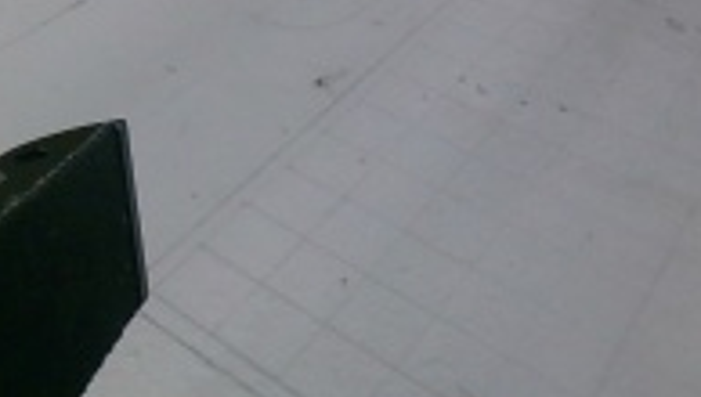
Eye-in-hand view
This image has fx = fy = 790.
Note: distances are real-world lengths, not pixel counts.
**How much distance lies between pixel (207, 23) and pixel (594, 171), point to point? No need to be exact. Say it as you would aloud.**
one hundred sixty-five millimetres

**Find the distance between pixel (594, 171) and the camera. No need to be exact. Say it as you would aloud.**
two hundred fifty-five millimetres

**Give me the depth of pixel (652, 214). No need to be exact. Say it as you would aloud.**
two hundred forty-two millimetres

**Can you tell me which is farther away, pixel (294, 1) or pixel (355, 348)?**
pixel (294, 1)

